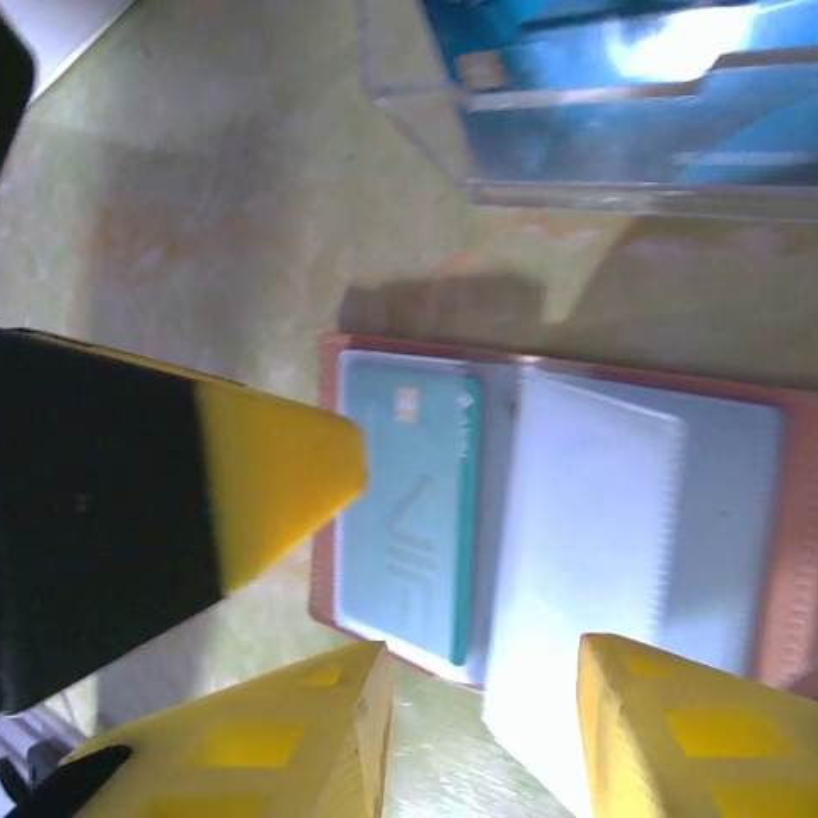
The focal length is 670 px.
Q: Homework: in the wrist camera image, how far above or below the gripper axis is the tray at (672, 120)? Measure in cm.
A: 6.9 cm up
Q: Robot, is the teal credit card at (403, 508) under 20 cm from your finger tips? True or false?
A: true
Q: How far does the hand need to go straight ahead to be even with the raised sleeve page at (578, 564)? Measure in cm.
A: 5.0 cm
